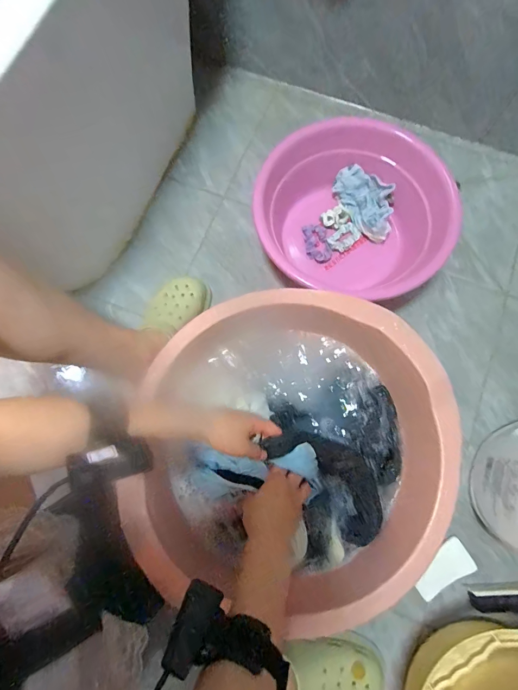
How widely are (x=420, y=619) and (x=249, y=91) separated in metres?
1.11

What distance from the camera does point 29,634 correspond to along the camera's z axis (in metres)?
0.31

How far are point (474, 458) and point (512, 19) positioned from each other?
0.72 meters

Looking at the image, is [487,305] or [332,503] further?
[487,305]

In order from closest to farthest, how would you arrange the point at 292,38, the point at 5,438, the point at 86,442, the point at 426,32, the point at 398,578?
the point at 5,438 < the point at 86,442 < the point at 398,578 < the point at 426,32 < the point at 292,38

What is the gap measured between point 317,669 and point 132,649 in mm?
272

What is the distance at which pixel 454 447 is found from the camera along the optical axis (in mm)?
485

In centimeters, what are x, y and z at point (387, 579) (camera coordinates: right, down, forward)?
(15.8, 28.8, 43.5)

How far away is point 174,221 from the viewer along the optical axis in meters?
0.74

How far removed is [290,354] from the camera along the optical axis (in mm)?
589

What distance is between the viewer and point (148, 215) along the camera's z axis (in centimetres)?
74.3

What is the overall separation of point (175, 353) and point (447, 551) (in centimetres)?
56.1

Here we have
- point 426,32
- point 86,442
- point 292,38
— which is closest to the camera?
point 86,442

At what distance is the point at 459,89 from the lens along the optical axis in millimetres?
696

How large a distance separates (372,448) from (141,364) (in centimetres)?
38.7

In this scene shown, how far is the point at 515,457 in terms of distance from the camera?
0.52 metres

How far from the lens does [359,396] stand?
578 mm

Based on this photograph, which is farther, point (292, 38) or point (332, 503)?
point (292, 38)

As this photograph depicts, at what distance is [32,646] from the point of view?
1.002 feet

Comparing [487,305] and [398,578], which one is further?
[487,305]

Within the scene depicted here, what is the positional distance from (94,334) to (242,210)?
1.348 feet

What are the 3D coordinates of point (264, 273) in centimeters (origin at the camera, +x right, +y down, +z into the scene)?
(1.1, -14.2, 70.1)

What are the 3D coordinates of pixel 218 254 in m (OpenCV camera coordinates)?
(-0.084, -0.185, 0.725)
